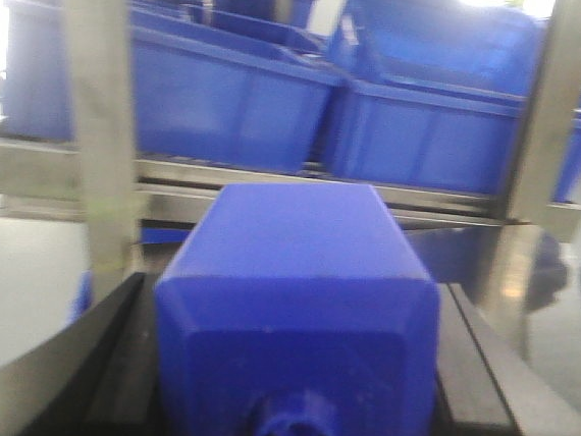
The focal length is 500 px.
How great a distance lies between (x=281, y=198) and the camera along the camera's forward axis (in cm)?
12.4

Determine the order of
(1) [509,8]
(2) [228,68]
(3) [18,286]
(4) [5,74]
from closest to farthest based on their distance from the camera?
(4) [5,74], (2) [228,68], (1) [509,8], (3) [18,286]

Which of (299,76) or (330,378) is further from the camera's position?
(299,76)

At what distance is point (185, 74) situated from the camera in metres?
0.690

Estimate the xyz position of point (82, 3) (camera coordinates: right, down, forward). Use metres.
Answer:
(-0.214, -0.221, 0.515)

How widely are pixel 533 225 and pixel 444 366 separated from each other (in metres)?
0.798

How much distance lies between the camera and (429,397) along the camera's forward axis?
0.079m

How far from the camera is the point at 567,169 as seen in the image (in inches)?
34.31

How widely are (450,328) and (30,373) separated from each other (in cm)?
7.2

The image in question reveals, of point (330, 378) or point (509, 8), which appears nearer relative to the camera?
point (330, 378)

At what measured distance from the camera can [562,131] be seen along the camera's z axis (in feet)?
2.472

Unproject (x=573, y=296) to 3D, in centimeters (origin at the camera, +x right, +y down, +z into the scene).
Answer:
(33.6, 9.4, 61.4)

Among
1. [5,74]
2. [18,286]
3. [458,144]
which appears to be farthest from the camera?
[18,286]

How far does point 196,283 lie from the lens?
0.076 meters

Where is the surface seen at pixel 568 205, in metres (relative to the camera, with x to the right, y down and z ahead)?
(0.477, -0.022, 0.885)

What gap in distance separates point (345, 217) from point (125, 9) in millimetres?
514

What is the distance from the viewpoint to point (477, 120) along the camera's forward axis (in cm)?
78.7

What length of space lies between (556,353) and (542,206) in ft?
1.160

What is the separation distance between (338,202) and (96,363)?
6.0 centimetres

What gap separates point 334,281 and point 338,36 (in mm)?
865

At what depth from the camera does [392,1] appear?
96.6cm

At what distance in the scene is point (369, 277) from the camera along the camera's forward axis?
75 millimetres
